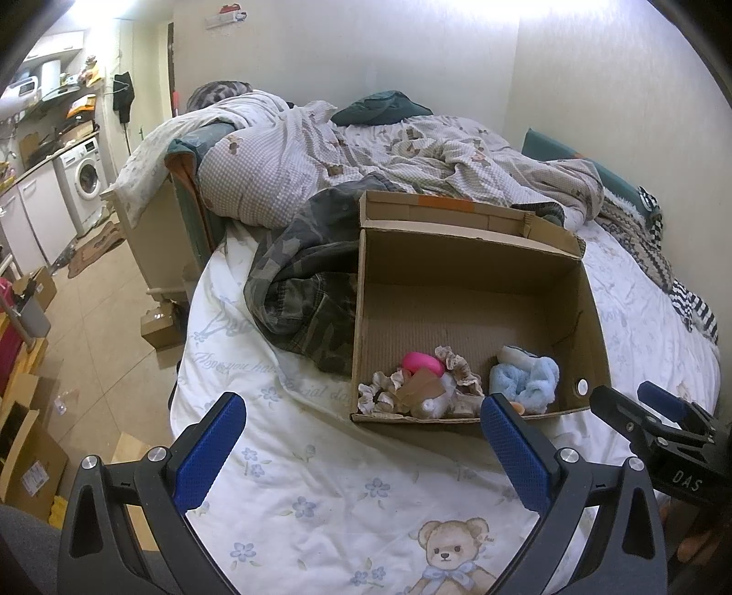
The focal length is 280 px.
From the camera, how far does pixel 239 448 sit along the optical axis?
244 mm

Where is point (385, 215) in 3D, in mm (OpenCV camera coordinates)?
(37, -156, 441)

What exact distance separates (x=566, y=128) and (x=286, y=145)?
1.536 m

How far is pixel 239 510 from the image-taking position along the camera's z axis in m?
0.199

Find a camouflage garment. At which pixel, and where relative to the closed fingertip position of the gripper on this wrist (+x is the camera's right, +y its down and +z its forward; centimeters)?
(301, 284), offset (-7.6, -6.8, 21.5)

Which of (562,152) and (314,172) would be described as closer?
(314,172)

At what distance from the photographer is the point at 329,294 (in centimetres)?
34.6

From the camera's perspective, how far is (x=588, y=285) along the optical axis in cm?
26.5

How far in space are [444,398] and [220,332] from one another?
0.296 meters

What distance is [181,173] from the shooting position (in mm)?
387

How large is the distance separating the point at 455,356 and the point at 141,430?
0.965m

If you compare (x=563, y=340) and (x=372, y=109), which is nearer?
(x=563, y=340)

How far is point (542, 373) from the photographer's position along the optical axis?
0.247m

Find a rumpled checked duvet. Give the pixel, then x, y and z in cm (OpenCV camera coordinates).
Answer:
[366, 155], at (1.0, -49.8, 80.4)

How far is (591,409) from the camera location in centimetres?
12.2

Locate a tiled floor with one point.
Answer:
[105, 311]

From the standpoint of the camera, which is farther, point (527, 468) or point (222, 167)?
point (222, 167)

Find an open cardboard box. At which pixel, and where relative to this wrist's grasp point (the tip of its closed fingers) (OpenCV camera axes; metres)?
(462,256), offset (0.115, -0.098, 0.176)

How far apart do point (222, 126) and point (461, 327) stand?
0.637m

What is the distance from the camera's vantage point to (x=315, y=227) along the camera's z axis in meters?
0.413

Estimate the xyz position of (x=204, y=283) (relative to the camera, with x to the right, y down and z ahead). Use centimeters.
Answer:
(-27.4, -4.9, 43.1)
